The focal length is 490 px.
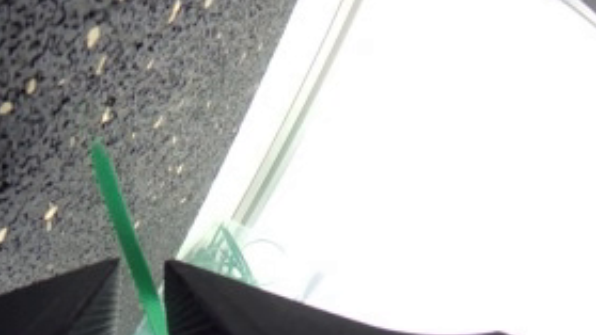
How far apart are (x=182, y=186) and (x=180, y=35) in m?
0.13

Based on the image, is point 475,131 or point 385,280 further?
point 385,280

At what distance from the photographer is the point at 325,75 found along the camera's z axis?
2.172 ft

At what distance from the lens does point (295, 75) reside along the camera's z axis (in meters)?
0.55

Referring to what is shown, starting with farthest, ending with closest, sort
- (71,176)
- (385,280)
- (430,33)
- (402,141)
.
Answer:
1. (385,280)
2. (402,141)
3. (430,33)
4. (71,176)

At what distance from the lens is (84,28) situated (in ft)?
0.31

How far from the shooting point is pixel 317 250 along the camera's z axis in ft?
2.66

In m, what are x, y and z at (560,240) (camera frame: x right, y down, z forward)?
(0.434, 0.116, 0.697)

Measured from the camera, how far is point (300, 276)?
661 mm

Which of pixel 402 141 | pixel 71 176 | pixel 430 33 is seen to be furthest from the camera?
pixel 402 141

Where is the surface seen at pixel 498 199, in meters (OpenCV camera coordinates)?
(0.314, 0.050, 0.704)

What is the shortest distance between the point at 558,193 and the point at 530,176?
58 mm

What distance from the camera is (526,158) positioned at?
2.208 ft

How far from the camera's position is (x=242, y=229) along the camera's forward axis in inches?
25.01

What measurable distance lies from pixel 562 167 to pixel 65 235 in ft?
2.32

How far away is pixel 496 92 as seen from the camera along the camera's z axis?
65.3cm

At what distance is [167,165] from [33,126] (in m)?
0.12

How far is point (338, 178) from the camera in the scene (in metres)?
0.75

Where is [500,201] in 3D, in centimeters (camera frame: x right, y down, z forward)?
(31.8, 5.4, 70.4)

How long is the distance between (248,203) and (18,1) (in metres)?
0.70

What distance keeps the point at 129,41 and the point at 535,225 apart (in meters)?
0.73

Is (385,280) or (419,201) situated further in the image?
(385,280)

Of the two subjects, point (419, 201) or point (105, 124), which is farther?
point (419, 201)
